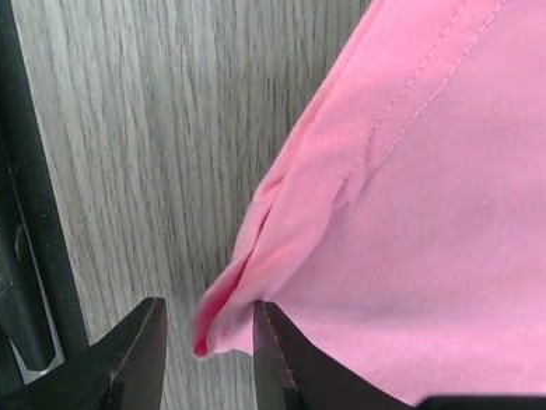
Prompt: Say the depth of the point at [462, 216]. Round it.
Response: 6 inches

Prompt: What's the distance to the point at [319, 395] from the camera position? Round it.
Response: 3 inches

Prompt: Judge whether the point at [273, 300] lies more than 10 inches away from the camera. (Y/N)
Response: N

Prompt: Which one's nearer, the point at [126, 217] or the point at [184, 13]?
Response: the point at [184, 13]

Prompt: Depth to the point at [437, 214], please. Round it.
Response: 6 inches

